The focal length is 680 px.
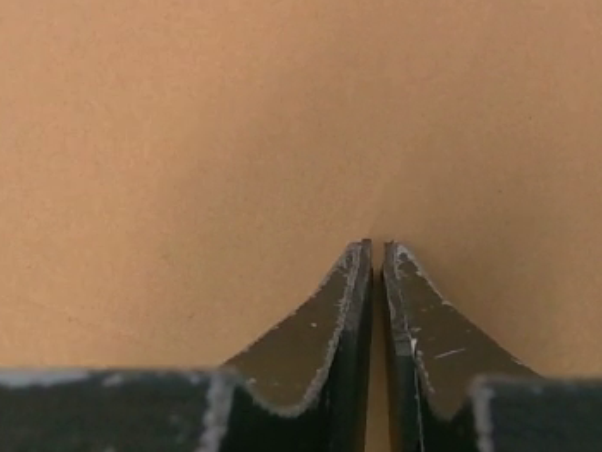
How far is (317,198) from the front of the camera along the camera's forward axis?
168 millimetres

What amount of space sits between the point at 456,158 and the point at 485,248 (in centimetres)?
2.3

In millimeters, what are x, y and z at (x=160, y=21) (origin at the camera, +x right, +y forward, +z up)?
(-38, 188, 56)

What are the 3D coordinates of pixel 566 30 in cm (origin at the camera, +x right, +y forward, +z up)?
(6.6, 16.3, 4.9)

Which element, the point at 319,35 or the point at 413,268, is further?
the point at 319,35

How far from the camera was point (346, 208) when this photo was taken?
166 mm

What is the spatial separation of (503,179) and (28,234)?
0.391 feet

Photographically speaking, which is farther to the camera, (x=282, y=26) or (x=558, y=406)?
(x=282, y=26)

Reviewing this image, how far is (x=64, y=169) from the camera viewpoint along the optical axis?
7.22 inches

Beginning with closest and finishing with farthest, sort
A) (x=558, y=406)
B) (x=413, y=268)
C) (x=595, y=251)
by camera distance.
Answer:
1. (x=558, y=406)
2. (x=413, y=268)
3. (x=595, y=251)

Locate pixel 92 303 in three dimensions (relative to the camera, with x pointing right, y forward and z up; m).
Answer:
(-0.050, 0.174, -0.018)

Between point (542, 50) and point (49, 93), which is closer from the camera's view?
point (542, 50)

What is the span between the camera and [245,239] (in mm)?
170

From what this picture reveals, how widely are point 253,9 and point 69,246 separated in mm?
77

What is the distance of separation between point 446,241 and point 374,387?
0.037 m

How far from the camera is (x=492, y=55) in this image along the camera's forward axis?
166 mm

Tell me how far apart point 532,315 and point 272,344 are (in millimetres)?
81

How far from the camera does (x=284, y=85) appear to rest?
0.579ft

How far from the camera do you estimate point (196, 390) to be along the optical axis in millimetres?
38

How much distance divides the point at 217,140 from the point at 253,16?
0.036 m

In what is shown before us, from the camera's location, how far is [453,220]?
0.160 metres

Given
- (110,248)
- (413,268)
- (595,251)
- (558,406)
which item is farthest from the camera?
(110,248)

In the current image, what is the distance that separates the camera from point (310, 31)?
0.178 meters
